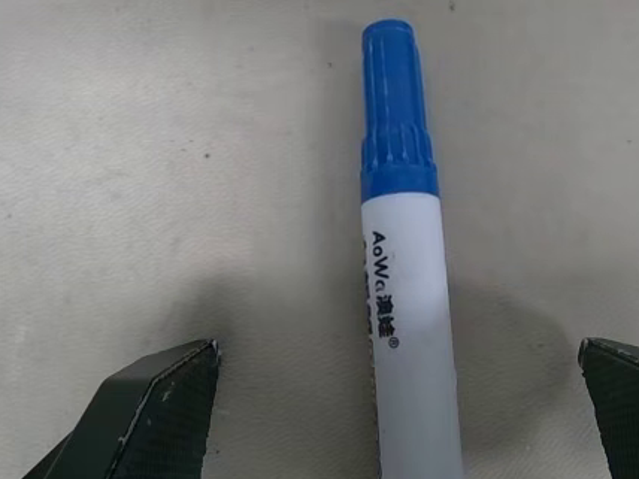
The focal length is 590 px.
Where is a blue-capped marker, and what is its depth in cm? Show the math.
Location: (420, 452)
Endpoints: (373, 346), (450, 341)
Apparent size = sqrt((450 - 373)^2 + (346 - 341)^2) = 77 px
Real size: about 1.3 cm
Depth = focal length * real size / apparent size = 590 * 1.3 / 77 = 10.0 cm
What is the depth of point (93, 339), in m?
0.104
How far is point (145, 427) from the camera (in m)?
0.070
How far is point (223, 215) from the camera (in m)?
0.109
